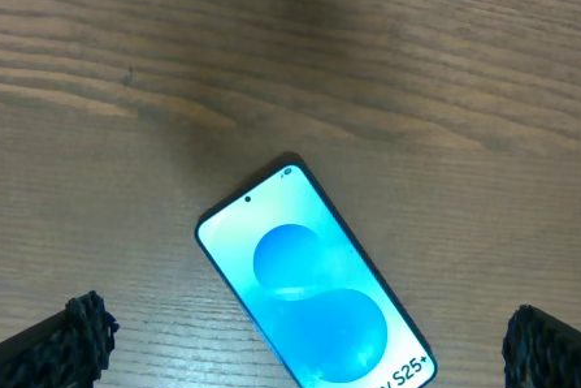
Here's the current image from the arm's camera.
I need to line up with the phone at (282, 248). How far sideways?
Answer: 1.4cm to the left
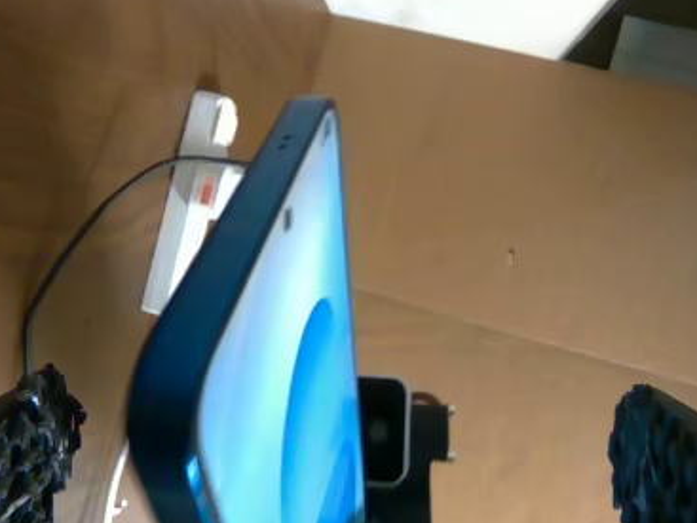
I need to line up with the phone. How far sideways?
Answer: 1.2cm to the left
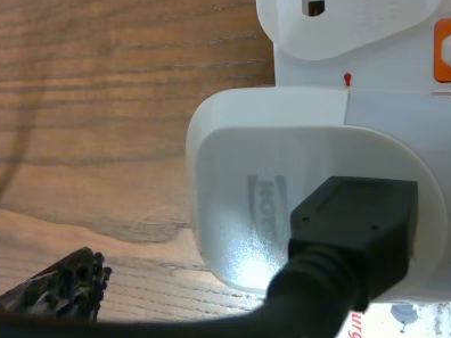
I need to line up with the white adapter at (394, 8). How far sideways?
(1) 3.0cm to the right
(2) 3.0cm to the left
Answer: 1
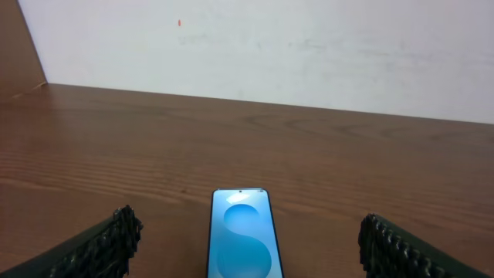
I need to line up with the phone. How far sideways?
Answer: 0.6cm to the left
